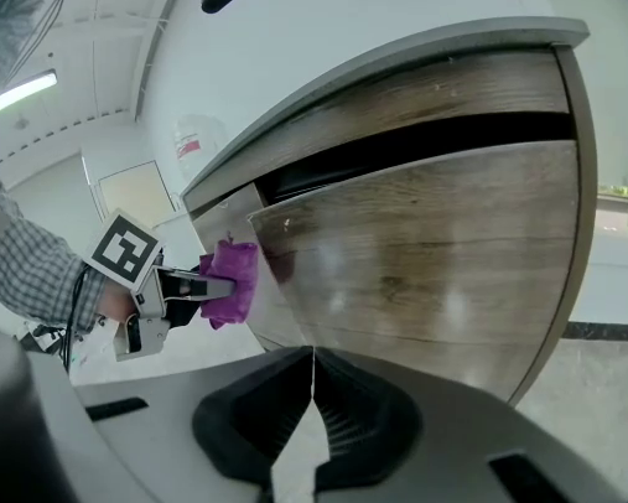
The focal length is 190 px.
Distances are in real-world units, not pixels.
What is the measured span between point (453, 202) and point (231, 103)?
4.012 feet

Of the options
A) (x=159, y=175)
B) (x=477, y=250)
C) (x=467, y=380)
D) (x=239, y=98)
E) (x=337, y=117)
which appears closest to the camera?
(x=477, y=250)

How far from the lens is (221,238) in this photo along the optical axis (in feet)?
1.53

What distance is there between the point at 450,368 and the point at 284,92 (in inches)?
39.60

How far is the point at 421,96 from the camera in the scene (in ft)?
0.40

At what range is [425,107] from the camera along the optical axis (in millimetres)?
124

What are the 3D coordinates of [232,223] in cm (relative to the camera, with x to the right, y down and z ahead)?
(-18.4, -6.3, 39.8)

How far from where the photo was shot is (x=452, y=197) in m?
0.14

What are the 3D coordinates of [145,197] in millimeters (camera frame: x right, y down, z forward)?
(-2520, -828, 2183)

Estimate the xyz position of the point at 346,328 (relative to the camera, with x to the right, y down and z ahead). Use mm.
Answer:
(52, 124, 284)

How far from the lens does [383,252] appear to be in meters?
0.20

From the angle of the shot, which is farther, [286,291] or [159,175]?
[159,175]

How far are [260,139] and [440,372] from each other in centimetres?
43.5

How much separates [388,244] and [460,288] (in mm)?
89

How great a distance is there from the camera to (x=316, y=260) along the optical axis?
25.1 cm

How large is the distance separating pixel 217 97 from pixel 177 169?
4.272 ft

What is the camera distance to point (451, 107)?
112mm

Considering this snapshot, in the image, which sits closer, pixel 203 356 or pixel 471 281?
pixel 471 281

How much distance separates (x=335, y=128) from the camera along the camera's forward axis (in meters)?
0.18

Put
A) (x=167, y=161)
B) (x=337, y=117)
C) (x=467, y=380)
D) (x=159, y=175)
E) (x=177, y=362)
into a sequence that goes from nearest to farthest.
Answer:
(x=337, y=117), (x=467, y=380), (x=177, y=362), (x=167, y=161), (x=159, y=175)

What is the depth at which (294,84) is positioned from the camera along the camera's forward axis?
61.2cm

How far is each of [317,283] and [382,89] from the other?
0.24 m

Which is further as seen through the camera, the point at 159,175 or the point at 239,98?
the point at 159,175
